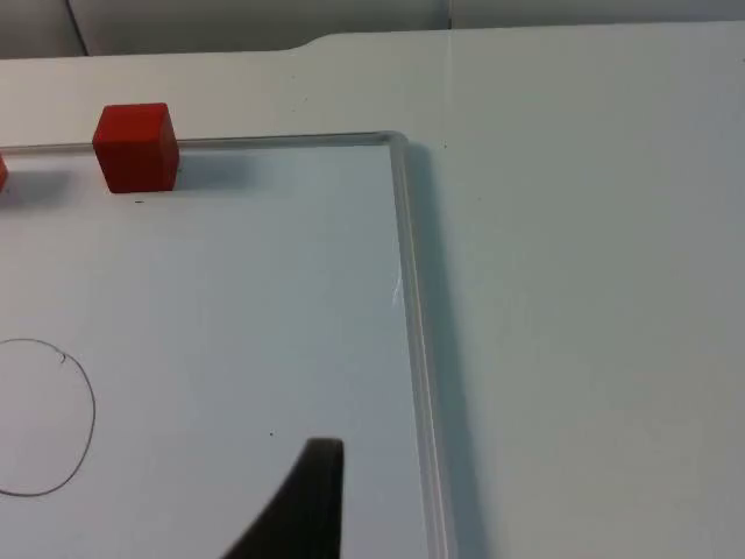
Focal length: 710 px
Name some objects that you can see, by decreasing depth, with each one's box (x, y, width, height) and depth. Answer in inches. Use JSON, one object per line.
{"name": "red cube", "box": [93, 104, 86, 89], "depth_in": 21.0}
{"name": "whiteboard", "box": [0, 135, 447, 424], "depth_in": 19.4}

